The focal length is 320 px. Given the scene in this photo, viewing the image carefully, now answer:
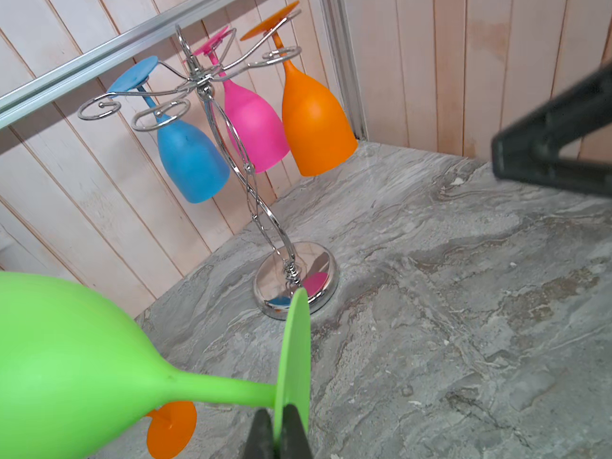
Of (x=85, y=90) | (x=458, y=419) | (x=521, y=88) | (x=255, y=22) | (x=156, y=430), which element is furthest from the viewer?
(x=255, y=22)

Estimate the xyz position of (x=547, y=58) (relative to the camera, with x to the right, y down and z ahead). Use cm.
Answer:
(36.7, -24.4, 54.1)

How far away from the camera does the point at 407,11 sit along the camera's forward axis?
2.103 feet

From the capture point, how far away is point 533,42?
54.3 centimetres

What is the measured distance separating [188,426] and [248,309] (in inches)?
7.12

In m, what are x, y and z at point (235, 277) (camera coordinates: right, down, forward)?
(-0.137, 0.086, 0.591)

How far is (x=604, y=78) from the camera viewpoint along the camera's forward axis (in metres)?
0.103

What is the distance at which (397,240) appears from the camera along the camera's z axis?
0.540m

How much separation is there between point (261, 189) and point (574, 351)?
1.911 feet

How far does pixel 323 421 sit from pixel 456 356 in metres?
0.168

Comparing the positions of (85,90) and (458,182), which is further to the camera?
(458,182)

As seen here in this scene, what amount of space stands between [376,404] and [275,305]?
0.192 metres

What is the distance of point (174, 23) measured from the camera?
507 millimetres

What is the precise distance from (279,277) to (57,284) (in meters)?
0.404

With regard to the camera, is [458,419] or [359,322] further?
[359,322]

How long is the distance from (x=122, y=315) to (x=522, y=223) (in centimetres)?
53.3

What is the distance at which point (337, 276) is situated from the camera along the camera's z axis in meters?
0.517

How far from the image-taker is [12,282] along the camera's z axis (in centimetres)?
12.0

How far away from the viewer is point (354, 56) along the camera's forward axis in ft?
2.537

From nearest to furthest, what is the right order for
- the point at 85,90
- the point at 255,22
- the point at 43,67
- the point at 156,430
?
the point at 156,430 → the point at 43,67 → the point at 85,90 → the point at 255,22

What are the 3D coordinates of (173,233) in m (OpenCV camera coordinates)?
(-0.276, 0.010, 0.631)

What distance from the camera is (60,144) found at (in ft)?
1.565

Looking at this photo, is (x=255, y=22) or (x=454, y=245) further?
(x=255, y=22)
